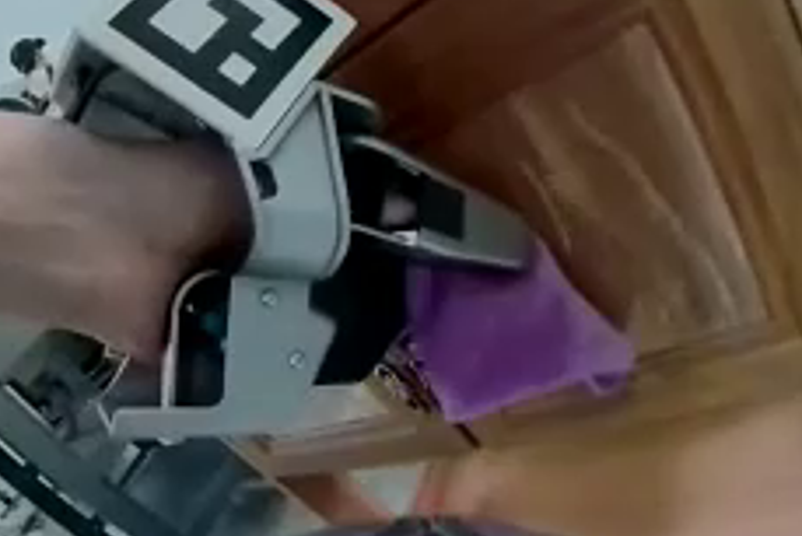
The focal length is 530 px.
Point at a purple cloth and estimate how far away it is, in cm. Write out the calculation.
Location: (499, 345)
Opposite edges: (412, 348), (593, 310)
Size in pixels = sqrt((593 - 412)^2 + (348 - 310)^2) = 185 px
Real size: about 8.5 cm
Depth = focal length * real size / size in pixels = 530 * 8.5 / 185 = 24.4 cm
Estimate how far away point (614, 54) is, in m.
0.20
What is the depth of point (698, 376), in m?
0.29
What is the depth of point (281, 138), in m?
0.15
